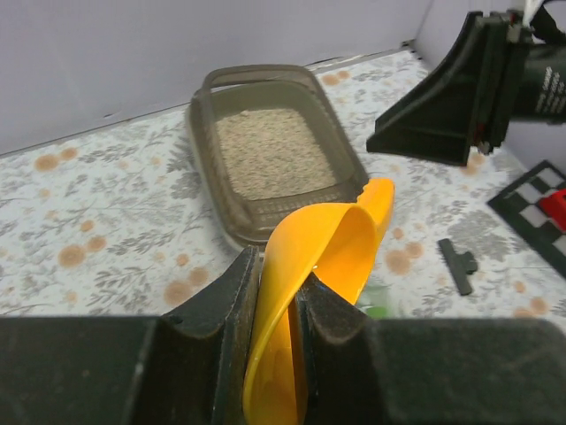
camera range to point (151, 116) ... 70.5 cm
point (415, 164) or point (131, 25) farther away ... Point (415, 164)
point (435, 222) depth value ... 63.8 cm
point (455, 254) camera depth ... 59.9 cm
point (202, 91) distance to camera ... 59.8 cm
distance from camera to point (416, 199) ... 65.9 cm
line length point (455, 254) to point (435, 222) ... 6.9 cm
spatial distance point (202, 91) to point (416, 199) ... 43.8 cm
